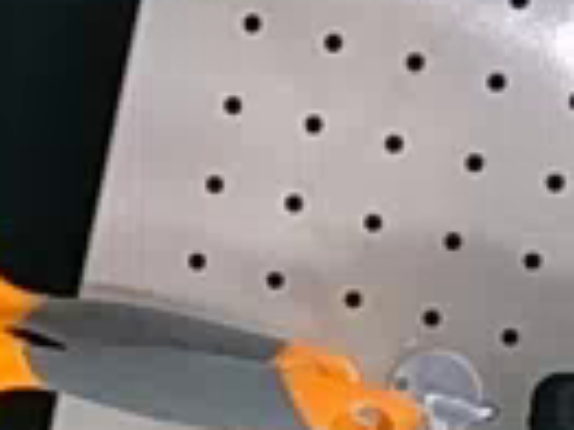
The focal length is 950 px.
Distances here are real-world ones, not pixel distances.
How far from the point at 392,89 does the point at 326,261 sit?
0.067 m

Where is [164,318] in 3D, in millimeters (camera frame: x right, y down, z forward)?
(-40, 33, 305)

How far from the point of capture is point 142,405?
28.9 cm

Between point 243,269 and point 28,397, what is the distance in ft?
0.370

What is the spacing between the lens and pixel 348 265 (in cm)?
35.2

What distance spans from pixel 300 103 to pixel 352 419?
11.5 centimetres

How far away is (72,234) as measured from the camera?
1.215 ft

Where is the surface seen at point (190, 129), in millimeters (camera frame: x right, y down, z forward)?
(-35, -31, 343)

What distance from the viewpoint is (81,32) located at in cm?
35.5

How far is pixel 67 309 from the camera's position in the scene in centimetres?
30.0

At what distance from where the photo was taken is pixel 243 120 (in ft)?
1.123

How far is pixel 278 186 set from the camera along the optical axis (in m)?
0.346

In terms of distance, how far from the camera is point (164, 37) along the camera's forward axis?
1.107 ft

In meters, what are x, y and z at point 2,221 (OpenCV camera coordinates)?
(-0.113, 0.002, 0.371)

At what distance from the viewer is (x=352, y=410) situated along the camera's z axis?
11.36 inches
